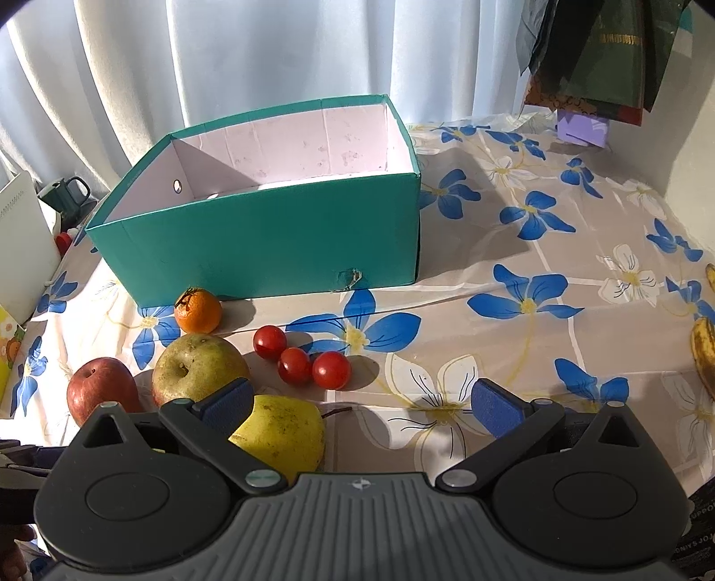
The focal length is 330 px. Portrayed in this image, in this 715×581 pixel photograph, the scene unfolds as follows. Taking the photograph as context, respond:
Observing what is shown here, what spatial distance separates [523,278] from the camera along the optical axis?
0.281 meters

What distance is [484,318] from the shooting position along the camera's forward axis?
0.258 meters

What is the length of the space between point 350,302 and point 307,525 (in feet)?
0.775

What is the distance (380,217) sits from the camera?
222mm

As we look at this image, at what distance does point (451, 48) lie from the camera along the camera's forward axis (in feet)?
1.332

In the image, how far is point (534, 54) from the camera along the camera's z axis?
0.264 metres

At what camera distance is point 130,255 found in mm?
236

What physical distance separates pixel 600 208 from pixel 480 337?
0.291 metres

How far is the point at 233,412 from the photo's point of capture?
10.7cm

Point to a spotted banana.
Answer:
(704, 353)

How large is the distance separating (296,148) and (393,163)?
0.123m

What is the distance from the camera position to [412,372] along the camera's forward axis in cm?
23.3

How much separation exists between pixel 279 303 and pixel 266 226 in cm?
8.1

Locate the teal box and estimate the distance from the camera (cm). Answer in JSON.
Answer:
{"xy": [268, 250], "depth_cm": 24.2}

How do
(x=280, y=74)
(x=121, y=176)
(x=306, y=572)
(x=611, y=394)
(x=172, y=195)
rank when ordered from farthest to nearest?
(x=121, y=176) → (x=280, y=74) → (x=172, y=195) → (x=611, y=394) → (x=306, y=572)

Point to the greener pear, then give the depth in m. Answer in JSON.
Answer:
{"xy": [282, 434], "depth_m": 0.161}

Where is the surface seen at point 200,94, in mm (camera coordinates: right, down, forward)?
(-244, -315, 392)

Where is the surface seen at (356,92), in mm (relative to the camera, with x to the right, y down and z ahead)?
(-8, -341, 468)

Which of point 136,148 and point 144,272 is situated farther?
point 136,148

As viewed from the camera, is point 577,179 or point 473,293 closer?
point 473,293
